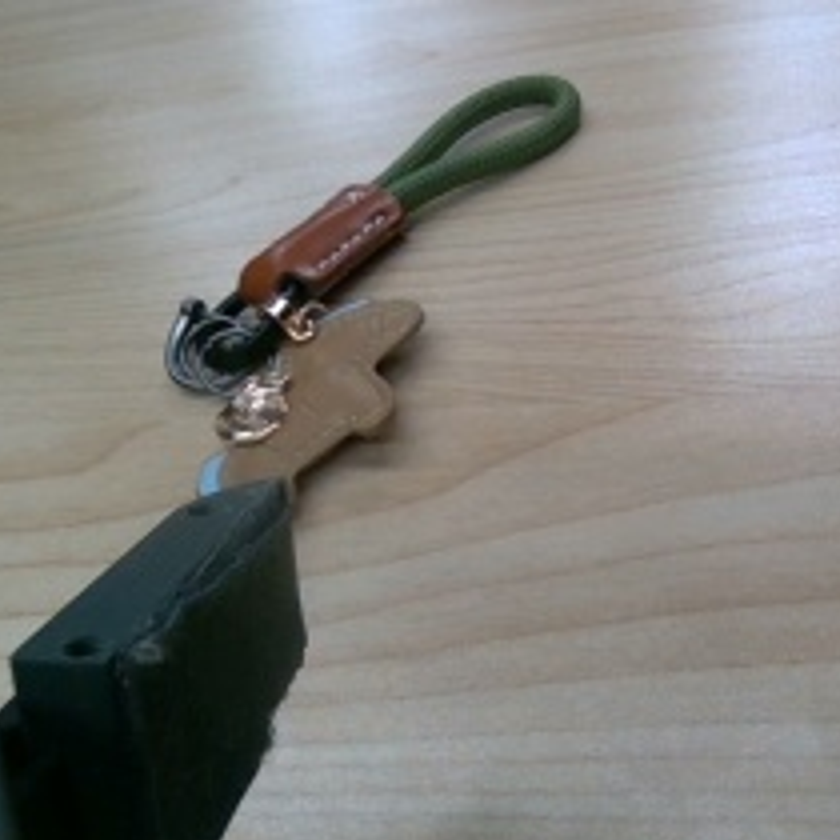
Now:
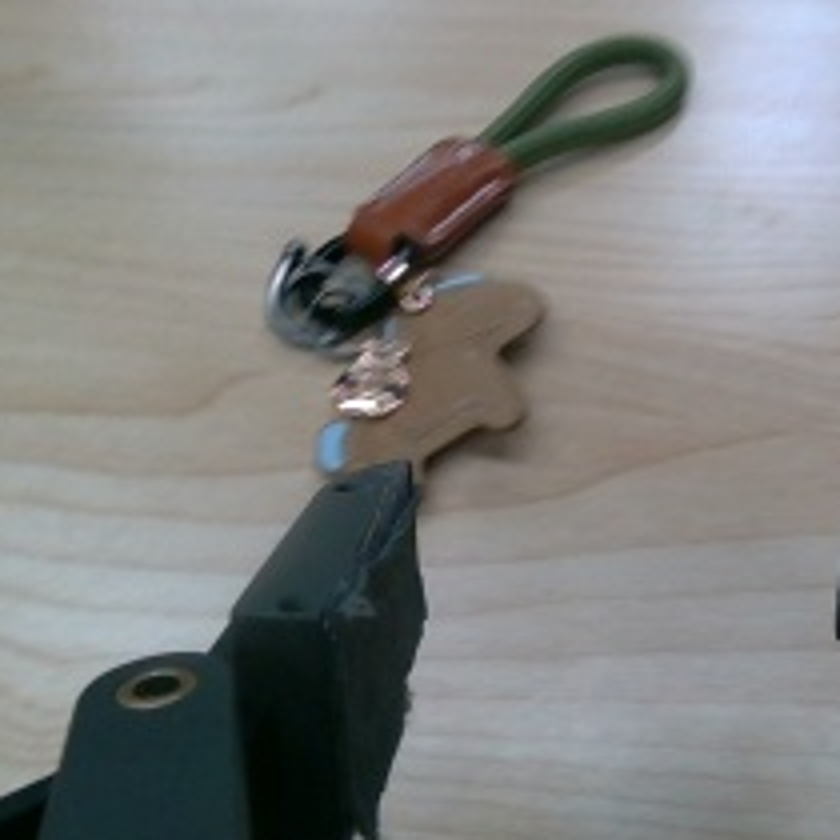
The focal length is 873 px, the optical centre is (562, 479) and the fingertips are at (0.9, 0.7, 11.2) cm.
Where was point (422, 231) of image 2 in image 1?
[306, 270]
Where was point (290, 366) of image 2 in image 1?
[187, 411]
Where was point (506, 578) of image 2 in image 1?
[378, 579]
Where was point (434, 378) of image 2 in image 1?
[311, 397]
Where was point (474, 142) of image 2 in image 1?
[368, 186]
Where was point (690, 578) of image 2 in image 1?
[575, 556]
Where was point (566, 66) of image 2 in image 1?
[460, 110]
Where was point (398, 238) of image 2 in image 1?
[281, 280]
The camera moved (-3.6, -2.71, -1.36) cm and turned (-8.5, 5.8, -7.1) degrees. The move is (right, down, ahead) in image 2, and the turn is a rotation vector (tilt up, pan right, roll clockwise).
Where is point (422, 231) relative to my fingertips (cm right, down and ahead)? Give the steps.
In image 1: (306, 270)
Lens distortion: small
Corrected for the turn = (306, 270) rotated by (8.5, -5.8, 7.1) degrees = (230, 77)
Parallax in x = 230 - 422 = -192 px
Pixels from centre = 230 - 562 = -332 px
Depth = (focal length * move right - pixels from centre * move ahead) / parallax = (873 * (-3.6) - (-332) * (-1.36)) / (-192) = (-3142.8 - 451.52) / (-192) = -3594.32 / (-192) = 18.7 cm
Right of the camera = (x - centre x) * depth / focal length = (422 - 562) * 18.7 / 873 = -3.0 cm
Down from the camera = (y - centre y) * depth / focal length = (231 - 479) * 18.7 / 873 = -5.3 cm
Offset = (right, down, depth) - fingertips = (-3.0, -5.3, 18.7) - (0.9, 0.7, 11.2) = (-3.9, -6.0, 7.5) cm
Between the fingers? no
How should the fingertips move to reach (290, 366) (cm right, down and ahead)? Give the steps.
In image 1: (187, 411)
Lens distortion: small
Corrected for the turn = (187, 411) rotated by (8.5, -5.8, 7.1) degrees = (86, 215)
Parallax in x = 86 - 290 = -204 px
Pixels from centre = 86 - 562 = -476 px
Depth = (focal length * move right - pixels from centre * move ahead) / parallax = (873 * (-3.6) - (-476) * (-1.36)) / (-204) = (-3142.8 - 647.36) / (-204) = -3790.16 / (-204) = 18.6 cm
Right of the camera = (x - centre x) * depth / focal length = (290 - 562) * 18.6 / 873 = -5.8 cm
Down from the camera = (y - centre y) * depth / focal length = (366 - 479) * 18.6 / 873 = -2.4 cm
Offset = (right, down, depth) - fingertips = (-5.8, -2.4, 18.6) - (0.9, 0.7, 11.2) = (-6.7, -3.1, 7.4) cm
Between the fingers? no
